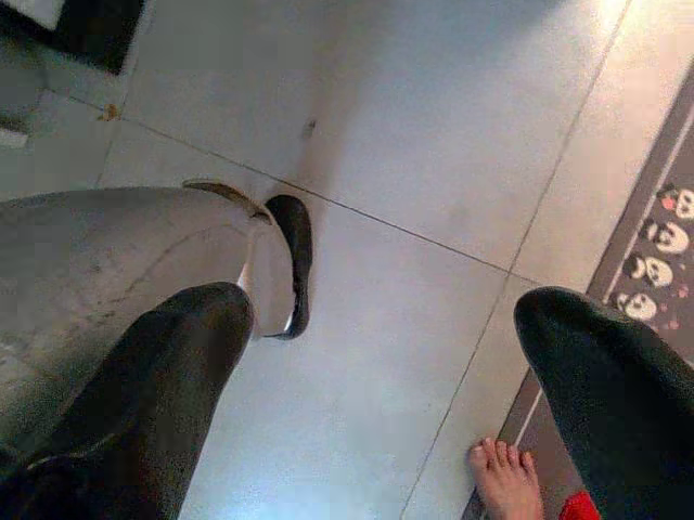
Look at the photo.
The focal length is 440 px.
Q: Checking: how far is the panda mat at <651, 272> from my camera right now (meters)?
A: Approximately 0.612 m.
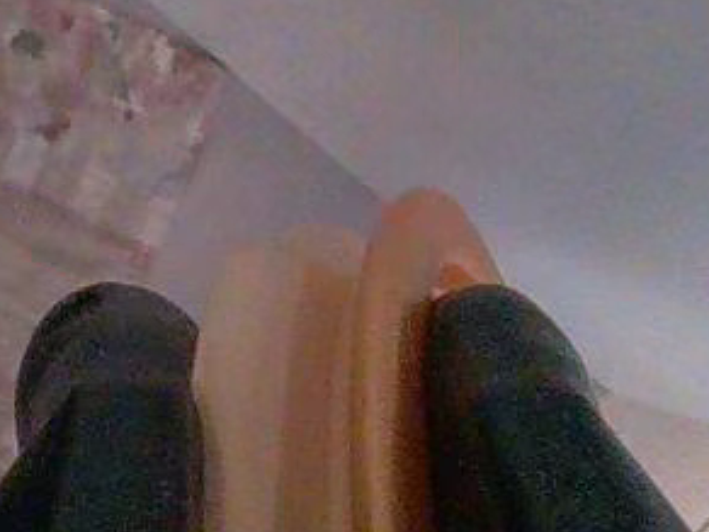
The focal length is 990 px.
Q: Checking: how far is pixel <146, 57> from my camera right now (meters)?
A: Approximately 0.678 m.
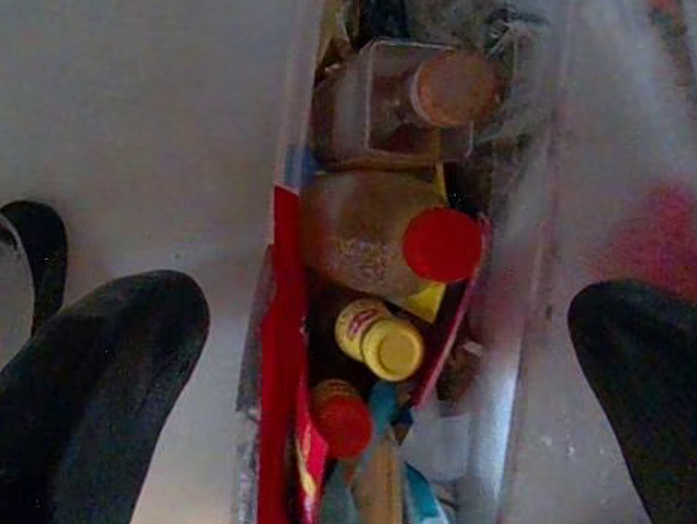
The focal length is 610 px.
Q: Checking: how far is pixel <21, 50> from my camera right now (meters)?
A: Approximately 0.555 m.
